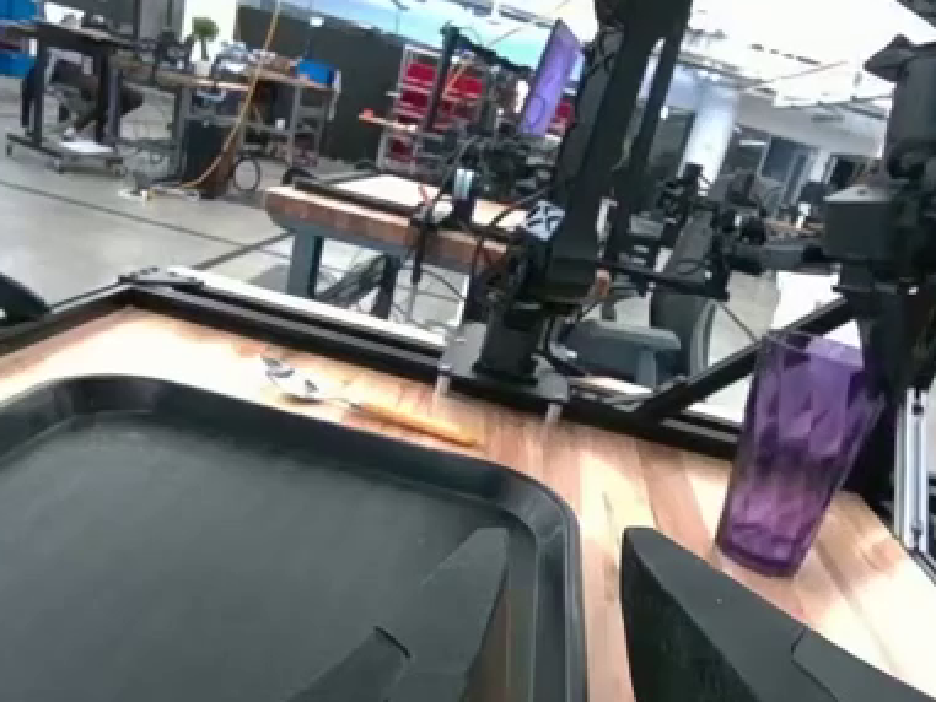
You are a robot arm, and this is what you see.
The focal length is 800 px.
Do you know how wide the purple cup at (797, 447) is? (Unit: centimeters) 7.5 cm.
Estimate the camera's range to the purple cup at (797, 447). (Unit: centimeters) 52.3 cm.
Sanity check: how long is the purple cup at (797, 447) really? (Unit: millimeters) 169 mm.
